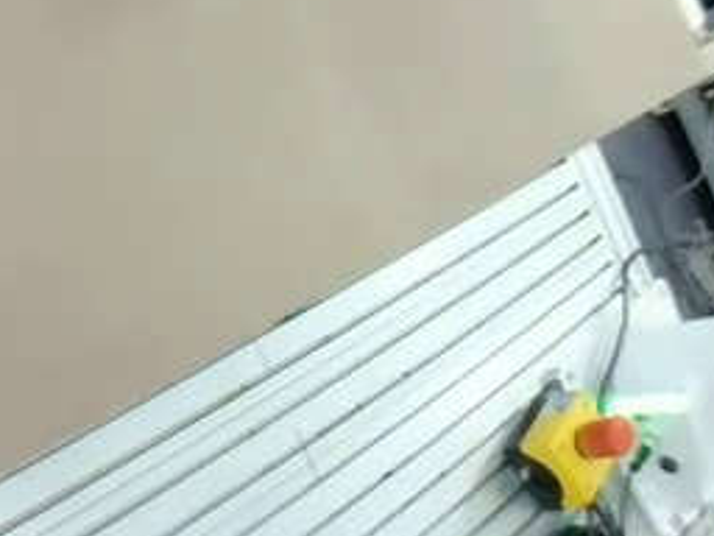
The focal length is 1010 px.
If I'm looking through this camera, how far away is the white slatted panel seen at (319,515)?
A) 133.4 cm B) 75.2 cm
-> B) 75.2 cm
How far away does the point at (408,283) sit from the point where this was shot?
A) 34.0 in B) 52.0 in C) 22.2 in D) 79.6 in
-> A) 34.0 in
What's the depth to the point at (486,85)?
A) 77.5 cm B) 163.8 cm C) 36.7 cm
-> A) 77.5 cm
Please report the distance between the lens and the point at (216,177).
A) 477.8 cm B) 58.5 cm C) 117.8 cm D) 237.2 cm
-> B) 58.5 cm
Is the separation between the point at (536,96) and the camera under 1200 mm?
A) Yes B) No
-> A) Yes
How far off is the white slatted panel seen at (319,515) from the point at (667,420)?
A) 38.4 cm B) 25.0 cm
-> A) 38.4 cm
